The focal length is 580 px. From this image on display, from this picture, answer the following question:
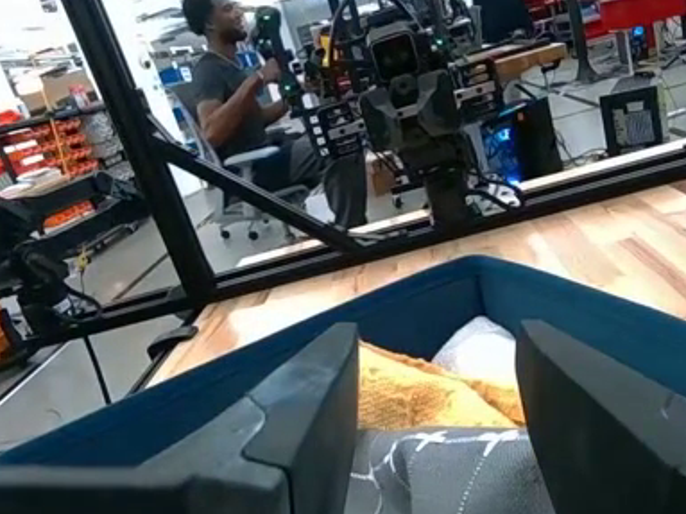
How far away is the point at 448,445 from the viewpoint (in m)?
0.160

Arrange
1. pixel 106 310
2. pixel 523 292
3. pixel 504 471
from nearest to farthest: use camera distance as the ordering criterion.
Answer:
pixel 504 471
pixel 523 292
pixel 106 310

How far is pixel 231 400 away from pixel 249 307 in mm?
483

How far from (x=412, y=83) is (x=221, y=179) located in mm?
330

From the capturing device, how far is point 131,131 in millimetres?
765

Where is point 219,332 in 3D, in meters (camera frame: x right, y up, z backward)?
(-0.150, -0.092, -0.724)

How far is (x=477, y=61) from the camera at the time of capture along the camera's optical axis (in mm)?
573

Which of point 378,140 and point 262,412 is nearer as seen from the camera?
point 262,412

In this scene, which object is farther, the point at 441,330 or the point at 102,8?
the point at 102,8

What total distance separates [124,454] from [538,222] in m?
0.562

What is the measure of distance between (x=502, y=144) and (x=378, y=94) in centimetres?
245.1

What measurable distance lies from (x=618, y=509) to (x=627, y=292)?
0.463 metres

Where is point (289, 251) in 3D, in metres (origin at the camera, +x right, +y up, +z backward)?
(-0.083, 0.009, -0.922)

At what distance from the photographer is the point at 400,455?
190 mm

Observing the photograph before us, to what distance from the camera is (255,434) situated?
0.065 m

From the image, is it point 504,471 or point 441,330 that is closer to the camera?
point 504,471

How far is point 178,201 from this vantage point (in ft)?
2.629

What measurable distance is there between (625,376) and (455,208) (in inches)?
27.30

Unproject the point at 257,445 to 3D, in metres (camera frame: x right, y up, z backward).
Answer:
(-0.009, -0.020, -0.062)

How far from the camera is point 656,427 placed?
0.210 ft

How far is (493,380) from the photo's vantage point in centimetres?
23.6

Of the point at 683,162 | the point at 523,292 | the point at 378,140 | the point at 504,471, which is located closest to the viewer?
the point at 504,471

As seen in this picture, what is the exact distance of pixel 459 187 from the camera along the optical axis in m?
0.746
